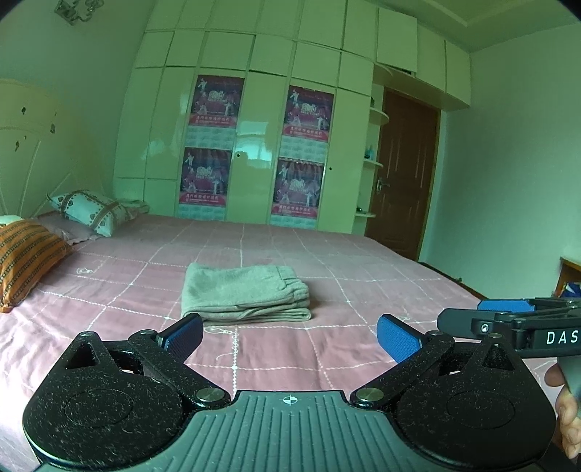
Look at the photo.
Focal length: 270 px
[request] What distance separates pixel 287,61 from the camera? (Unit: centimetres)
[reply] It's about 187 centimetres away.
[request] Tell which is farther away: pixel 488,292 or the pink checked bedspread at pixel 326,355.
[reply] Pixel 488,292, I'd say.
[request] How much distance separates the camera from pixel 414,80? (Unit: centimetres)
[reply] Pixel 414,80 sits about 223 centimetres away.
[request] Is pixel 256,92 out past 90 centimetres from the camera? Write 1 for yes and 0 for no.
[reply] 1
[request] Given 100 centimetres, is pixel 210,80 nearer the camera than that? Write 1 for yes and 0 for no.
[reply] 0
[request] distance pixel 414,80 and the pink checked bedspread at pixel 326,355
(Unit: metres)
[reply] approx 2.97 metres
